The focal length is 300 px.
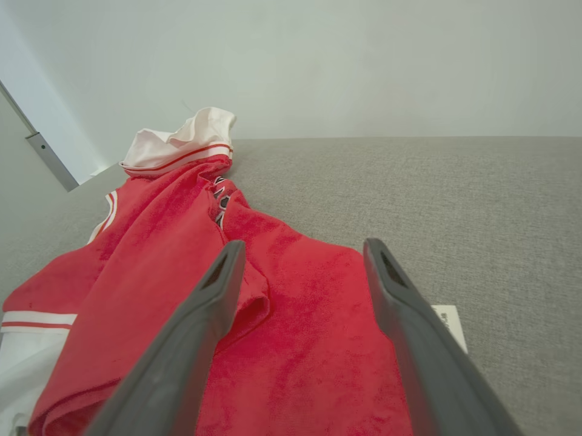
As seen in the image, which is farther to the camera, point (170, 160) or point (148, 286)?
point (170, 160)

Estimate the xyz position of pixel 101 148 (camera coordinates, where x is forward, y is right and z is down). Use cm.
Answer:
(107.9, -64.7, -23.6)

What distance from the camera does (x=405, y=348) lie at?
72 mm

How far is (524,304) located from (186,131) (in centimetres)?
37.3

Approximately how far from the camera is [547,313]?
0.138 m

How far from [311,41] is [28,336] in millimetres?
562

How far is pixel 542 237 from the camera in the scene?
0.175 metres

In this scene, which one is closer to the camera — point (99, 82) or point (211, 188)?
point (211, 188)

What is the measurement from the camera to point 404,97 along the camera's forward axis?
1.692 ft

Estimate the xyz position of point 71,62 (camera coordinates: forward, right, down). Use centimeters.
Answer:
(88.7, -61.3, -43.4)

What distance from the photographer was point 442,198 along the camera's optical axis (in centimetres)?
23.2

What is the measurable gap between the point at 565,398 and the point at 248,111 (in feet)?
2.286

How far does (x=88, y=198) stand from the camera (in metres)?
0.456

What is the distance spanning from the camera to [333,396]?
0.134 metres

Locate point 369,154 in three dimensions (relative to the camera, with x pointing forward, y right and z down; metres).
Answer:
(0.332, 0.088, -0.071)

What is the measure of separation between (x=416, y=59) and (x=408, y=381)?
0.532m

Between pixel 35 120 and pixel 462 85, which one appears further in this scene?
pixel 35 120

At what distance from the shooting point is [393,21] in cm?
46.4

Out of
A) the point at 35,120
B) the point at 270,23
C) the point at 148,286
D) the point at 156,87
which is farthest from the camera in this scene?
the point at 35,120

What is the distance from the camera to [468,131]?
494 mm

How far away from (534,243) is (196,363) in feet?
0.677

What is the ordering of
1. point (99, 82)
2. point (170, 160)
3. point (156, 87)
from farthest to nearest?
point (99, 82) > point (156, 87) > point (170, 160)

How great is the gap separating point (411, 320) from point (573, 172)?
9.81 inches
